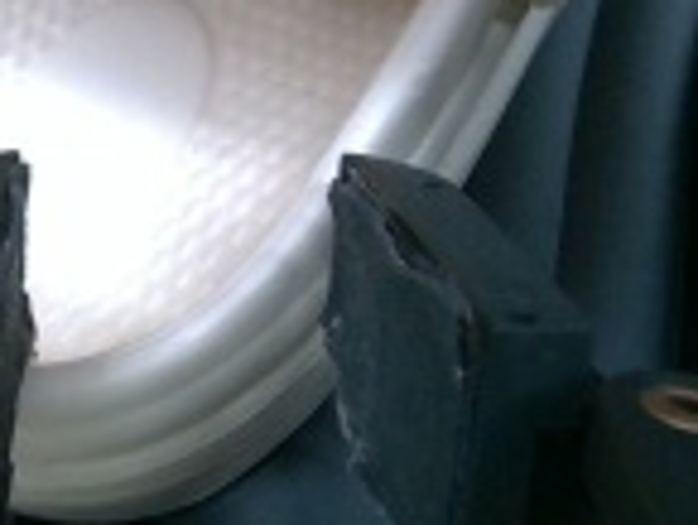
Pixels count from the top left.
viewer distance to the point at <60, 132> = 142mm
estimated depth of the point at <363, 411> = 96mm
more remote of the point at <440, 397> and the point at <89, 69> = the point at <89, 69>
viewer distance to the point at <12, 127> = 141mm
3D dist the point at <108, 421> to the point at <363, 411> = 43mm
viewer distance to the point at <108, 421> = 126mm
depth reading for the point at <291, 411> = 145mm
